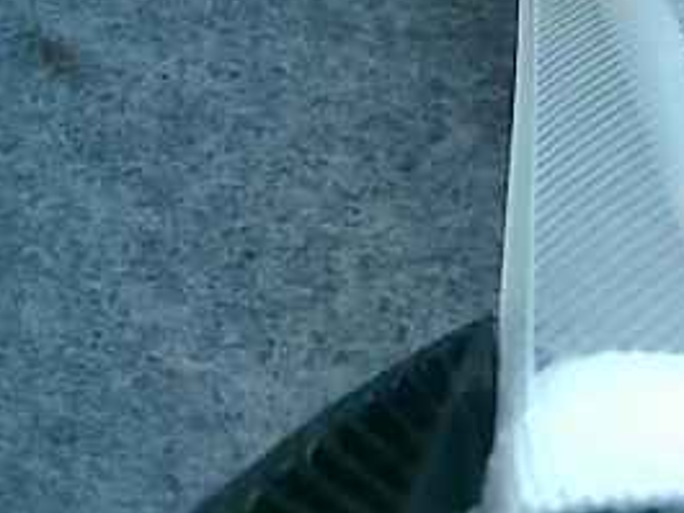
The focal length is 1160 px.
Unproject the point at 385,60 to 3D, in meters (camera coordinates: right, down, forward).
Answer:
(0.010, -0.045, 0.264)

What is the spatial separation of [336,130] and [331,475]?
163 mm

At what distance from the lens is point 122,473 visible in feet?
0.870

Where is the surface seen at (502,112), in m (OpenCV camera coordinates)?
(0.036, -0.033, 0.262)

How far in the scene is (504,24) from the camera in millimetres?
263

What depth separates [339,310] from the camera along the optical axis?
0.263 m

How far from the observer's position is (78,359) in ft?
0.875

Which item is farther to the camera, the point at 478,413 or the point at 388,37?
the point at 388,37

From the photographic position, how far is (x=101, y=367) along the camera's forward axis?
26.6 centimetres

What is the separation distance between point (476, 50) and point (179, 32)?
0.067 metres

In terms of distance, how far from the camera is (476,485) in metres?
0.124

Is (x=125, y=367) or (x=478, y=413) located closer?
(x=478, y=413)

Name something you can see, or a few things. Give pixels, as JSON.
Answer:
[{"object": "marker", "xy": [651, 60]}]

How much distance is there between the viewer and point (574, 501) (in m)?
0.101

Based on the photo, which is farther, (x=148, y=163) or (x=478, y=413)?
(x=148, y=163)

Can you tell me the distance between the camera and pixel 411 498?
105mm

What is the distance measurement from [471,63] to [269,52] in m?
0.045

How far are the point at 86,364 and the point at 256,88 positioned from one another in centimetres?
7.0
